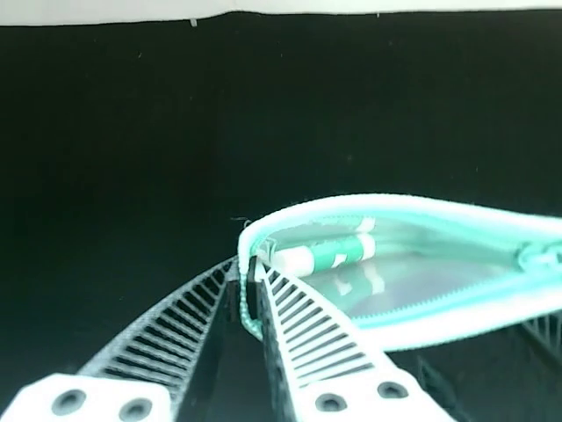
In the actual world, pixel (334,156) is how far from pixel (494,149) in inches? Answer: It's about 4.4 in.
What depth would a depth sensor at the camera report for pixel (356,151) in inches? Answer: Depth: 10.9 in.
Can you tell how far pixel (72,156) is from the camera in inches? Answer: Depth: 11.4 in.
Give me the range from the camera to pixel (79,273). (Unit: inches) Answer: The depth is 10.9 in.
